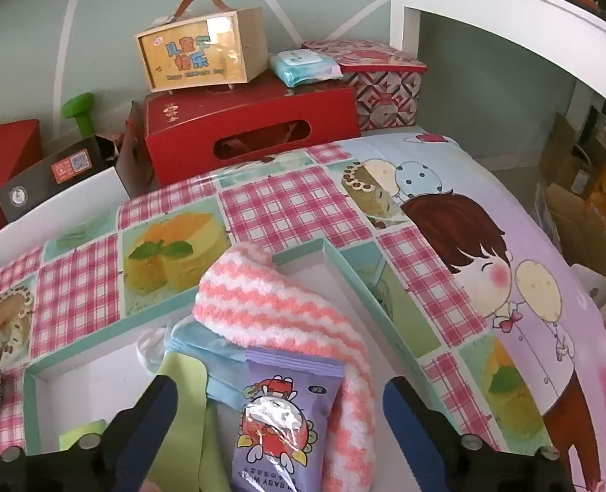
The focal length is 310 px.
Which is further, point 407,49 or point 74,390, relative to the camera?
point 407,49

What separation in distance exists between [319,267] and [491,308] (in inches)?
6.33

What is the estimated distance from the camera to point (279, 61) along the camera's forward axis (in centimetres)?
47.3

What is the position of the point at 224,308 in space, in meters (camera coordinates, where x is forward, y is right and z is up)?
(0.202, -0.054, -0.043)

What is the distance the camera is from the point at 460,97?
2.773 ft

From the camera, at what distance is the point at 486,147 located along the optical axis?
104.5 centimetres

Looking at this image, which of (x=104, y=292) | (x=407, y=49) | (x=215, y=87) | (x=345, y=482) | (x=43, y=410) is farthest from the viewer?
(x=407, y=49)

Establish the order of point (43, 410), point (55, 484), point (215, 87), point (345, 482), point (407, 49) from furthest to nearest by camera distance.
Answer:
point (407, 49), point (215, 87), point (43, 410), point (345, 482), point (55, 484)

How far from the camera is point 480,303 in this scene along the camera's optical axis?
0.235 m

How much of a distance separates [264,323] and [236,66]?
0.438 meters

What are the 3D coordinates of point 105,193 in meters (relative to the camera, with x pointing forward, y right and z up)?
(0.360, -0.273, 0.085)

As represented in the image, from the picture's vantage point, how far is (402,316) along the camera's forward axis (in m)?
0.234

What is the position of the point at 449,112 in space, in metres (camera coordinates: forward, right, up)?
(0.878, 0.494, 0.467)

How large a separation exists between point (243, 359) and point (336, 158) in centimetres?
27.8

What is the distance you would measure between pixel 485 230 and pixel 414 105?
0.422m

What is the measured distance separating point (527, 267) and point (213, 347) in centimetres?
30.3

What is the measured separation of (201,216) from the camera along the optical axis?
31.5 centimetres

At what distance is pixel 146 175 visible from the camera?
0.478 metres

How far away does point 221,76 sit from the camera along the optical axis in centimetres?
45.3

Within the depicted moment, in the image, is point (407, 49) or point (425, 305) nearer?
point (425, 305)

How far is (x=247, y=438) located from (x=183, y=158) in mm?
389

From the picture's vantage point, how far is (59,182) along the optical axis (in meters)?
0.326

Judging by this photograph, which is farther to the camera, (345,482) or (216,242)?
(216,242)
